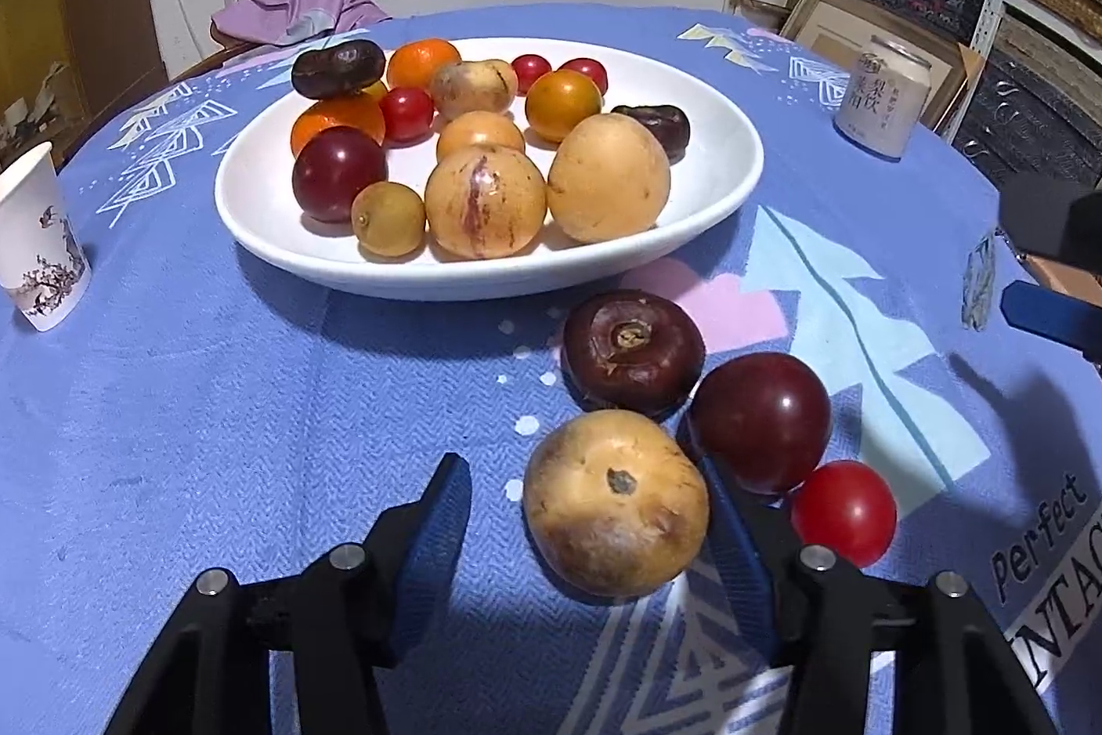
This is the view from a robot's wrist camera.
Question: If I poke the red fruit located at column 843, row 508 on its right side, will it slide toward the centre of the photo?
Answer: Yes.

Question: Tallying items from right to left across the image, does the red fruit located at column 843, row 508 get tallied before the tan round fruit located at column 616, row 505?
Answer: Yes.

